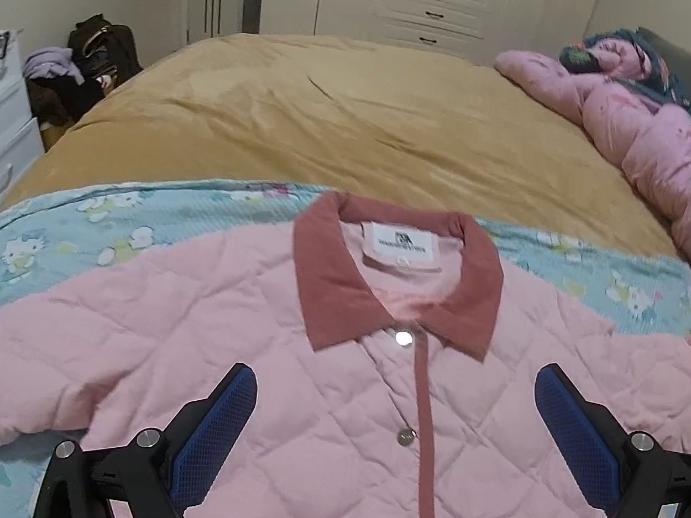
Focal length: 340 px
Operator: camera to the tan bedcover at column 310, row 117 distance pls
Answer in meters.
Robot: Around 0.599 meters
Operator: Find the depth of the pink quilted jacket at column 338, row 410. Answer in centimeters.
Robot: Around 25.4 centimeters
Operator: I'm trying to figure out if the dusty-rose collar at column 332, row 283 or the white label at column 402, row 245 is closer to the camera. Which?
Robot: The dusty-rose collar
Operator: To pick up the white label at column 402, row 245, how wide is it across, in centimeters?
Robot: Around 7.6 centimeters
